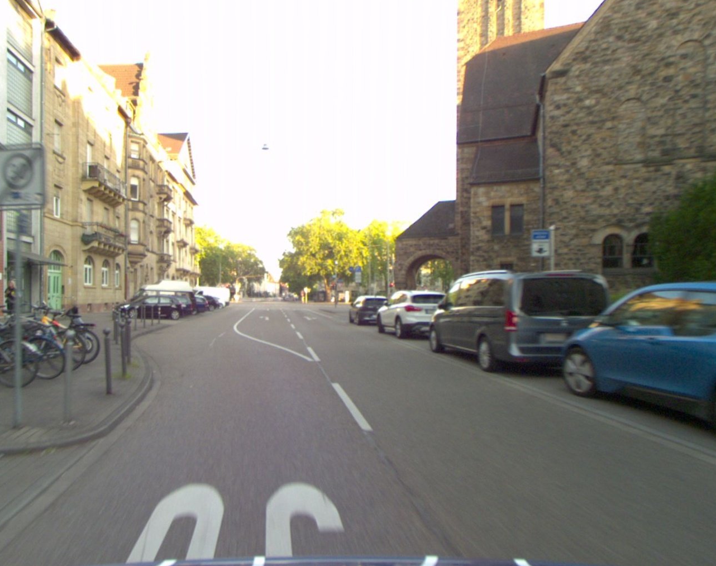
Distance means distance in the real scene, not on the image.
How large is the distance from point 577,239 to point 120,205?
28.6 meters

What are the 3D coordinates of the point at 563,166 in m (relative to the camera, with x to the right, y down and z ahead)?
(8.06, -4.74, 23.36)

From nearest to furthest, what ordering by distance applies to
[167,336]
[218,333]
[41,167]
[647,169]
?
1. [41,167]
2. [167,336]
3. [218,333]
4. [647,169]

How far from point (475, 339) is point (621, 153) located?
1606 cm

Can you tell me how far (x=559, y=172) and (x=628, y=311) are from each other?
700 inches

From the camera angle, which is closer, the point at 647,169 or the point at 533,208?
the point at 647,169

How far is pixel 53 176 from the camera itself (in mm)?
4708

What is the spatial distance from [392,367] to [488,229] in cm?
1648

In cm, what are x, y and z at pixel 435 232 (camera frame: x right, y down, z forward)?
(649, -465, 4992)

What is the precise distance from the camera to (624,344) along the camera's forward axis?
6856 millimetres

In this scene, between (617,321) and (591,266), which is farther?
(591,266)

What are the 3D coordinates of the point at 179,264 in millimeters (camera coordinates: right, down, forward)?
(-22936, -2382, 60897)

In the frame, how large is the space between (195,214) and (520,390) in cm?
7317

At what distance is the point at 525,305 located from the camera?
9116 millimetres

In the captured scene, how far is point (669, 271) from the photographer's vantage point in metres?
20.6

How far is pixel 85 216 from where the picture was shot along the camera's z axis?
94.6ft

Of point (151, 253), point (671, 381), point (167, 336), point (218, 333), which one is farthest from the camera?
point (151, 253)

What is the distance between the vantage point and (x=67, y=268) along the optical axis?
2699cm

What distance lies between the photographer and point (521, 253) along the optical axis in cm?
2595

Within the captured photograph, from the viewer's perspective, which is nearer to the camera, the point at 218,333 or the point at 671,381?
the point at 671,381

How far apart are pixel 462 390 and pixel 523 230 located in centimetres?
1888

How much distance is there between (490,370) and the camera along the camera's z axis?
31.4 ft

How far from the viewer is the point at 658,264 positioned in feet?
71.3
